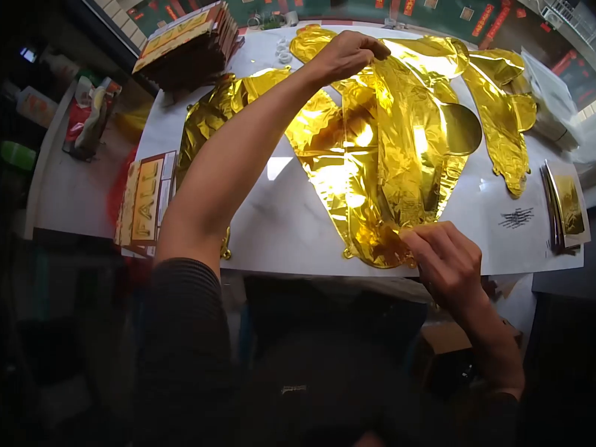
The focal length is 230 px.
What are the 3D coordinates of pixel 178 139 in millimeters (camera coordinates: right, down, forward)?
(-258, -181, 419)

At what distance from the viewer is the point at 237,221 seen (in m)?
0.38

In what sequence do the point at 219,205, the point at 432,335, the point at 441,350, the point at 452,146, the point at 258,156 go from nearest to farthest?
the point at 219,205, the point at 258,156, the point at 452,146, the point at 441,350, the point at 432,335

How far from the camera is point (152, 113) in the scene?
1.510ft

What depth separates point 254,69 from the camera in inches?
16.55

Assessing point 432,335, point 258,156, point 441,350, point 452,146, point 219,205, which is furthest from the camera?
point 432,335

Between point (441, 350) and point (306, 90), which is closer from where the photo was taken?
point (306, 90)

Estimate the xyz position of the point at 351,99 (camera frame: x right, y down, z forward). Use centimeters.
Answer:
(9.3, -23.3, 37.5)

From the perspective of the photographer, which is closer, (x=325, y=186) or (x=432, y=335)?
(x=325, y=186)

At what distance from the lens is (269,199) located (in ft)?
1.22

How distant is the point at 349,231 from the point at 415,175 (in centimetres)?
13.0

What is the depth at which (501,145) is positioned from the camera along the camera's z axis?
31.3cm

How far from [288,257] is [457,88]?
0.53 m

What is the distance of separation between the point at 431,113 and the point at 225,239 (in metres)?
0.40

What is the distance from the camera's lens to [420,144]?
11.51 inches

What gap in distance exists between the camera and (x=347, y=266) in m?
0.34

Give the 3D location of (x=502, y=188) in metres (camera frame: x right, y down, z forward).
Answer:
(0.388, -0.077, 0.305)

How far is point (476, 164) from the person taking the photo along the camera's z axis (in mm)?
322

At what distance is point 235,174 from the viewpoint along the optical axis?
227 millimetres

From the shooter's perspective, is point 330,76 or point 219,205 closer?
point 219,205

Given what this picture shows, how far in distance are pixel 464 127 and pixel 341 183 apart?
9.00 inches

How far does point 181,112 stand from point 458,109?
552 millimetres

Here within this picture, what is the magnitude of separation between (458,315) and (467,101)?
1.466 ft
